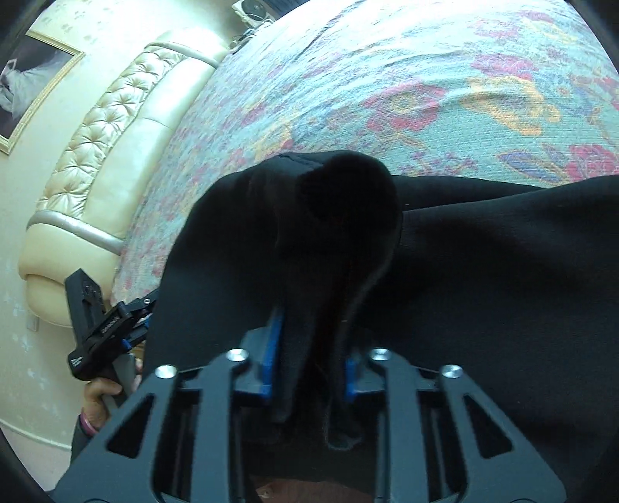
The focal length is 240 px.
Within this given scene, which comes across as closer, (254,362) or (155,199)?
(254,362)

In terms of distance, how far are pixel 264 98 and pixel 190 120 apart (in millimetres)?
668

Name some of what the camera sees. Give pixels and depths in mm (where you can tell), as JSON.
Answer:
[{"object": "padded cream headboard", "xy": [108, 147]}, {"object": "black pants", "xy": [483, 271], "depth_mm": 85}]

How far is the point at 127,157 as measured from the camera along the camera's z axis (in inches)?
33.01

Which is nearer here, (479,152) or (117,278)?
(479,152)

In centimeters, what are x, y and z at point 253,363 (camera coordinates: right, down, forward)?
(-1.9, 3.9, 7.5)

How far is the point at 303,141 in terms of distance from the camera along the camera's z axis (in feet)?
0.740

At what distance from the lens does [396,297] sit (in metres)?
0.107

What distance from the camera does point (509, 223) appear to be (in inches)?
2.97

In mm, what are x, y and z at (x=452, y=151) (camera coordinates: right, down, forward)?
(97, -68, 128)

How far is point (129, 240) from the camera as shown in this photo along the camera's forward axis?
30.17 inches

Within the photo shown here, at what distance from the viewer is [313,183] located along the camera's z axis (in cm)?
8.9

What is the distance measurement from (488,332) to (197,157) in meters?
0.560

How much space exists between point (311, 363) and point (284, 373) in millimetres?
12

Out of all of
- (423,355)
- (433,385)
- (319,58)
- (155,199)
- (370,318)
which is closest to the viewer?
(433,385)

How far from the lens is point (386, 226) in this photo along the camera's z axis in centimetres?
9.6

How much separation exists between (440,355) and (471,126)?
14.9 centimetres

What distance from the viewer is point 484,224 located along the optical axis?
8.4cm
